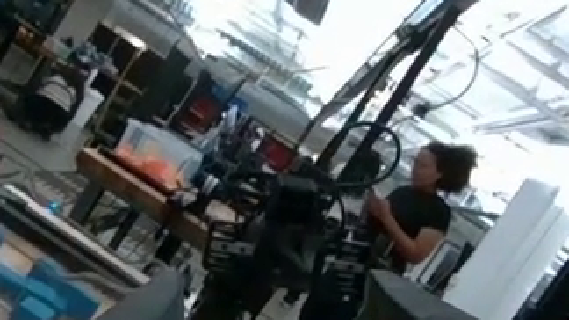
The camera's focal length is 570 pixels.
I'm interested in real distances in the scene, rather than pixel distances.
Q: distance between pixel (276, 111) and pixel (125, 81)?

Roughly 1.412 meters in a straight line.

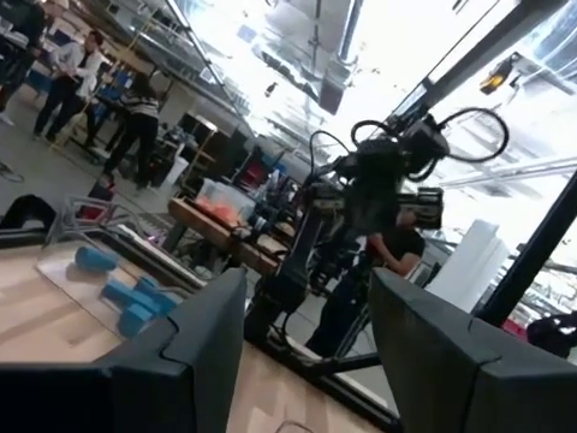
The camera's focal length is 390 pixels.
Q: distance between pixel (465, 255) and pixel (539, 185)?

Roughly 1.072 meters in a straight line.

